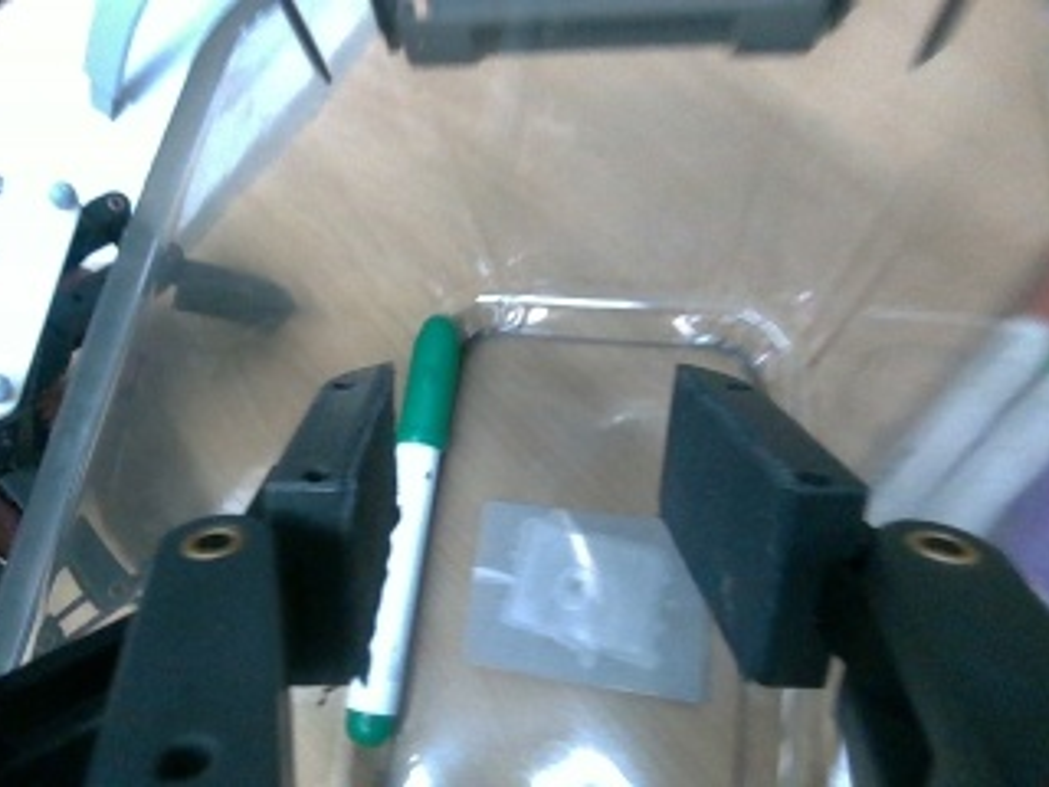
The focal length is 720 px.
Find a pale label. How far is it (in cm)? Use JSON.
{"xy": [588, 601], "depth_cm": 22.0}
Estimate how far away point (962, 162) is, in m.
0.239
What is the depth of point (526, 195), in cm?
27.3
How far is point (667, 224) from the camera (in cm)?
25.6
